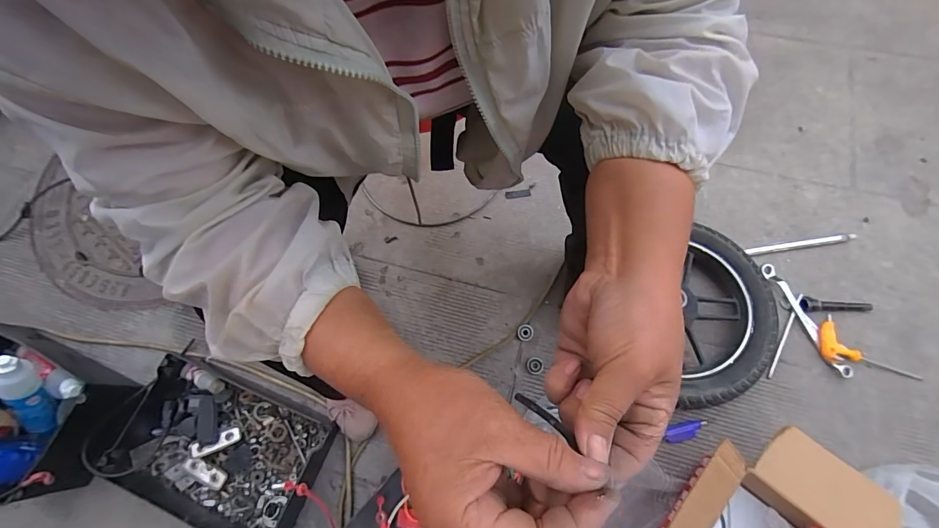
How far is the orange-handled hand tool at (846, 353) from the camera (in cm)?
76.0
